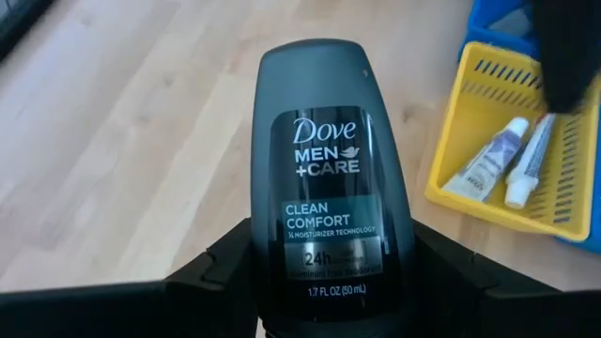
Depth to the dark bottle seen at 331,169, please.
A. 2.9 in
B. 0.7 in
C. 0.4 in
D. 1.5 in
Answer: A
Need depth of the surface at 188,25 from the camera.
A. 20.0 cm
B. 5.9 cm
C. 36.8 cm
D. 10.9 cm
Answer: C
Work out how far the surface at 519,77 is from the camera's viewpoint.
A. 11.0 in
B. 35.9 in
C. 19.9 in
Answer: A
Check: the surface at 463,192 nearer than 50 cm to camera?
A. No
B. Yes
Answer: B
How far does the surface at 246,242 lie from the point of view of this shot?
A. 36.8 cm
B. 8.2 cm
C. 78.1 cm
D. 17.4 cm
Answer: B
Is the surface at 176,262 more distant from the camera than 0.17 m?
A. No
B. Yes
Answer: B
